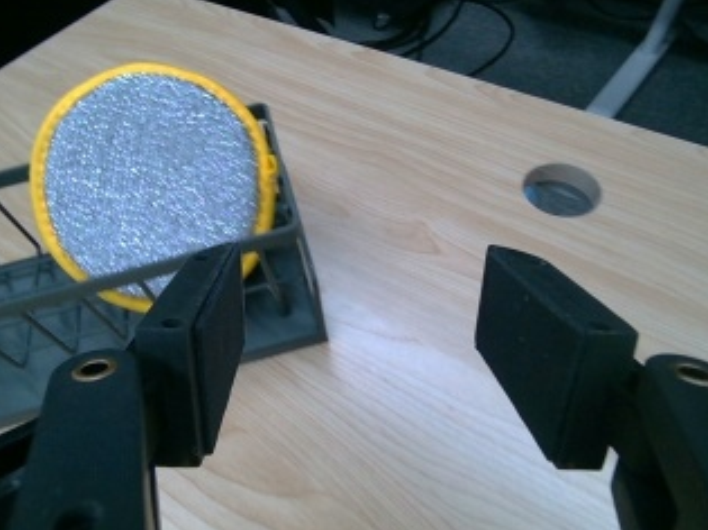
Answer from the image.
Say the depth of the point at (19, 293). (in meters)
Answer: 0.276 meters
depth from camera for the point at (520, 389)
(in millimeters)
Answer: 90 millimeters
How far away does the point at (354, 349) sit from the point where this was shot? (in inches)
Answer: 11.1 inches
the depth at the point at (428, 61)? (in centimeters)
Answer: 148.5 centimeters
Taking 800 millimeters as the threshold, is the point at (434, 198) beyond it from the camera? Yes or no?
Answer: no
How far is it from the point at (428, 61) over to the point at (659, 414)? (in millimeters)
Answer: 1566 millimeters
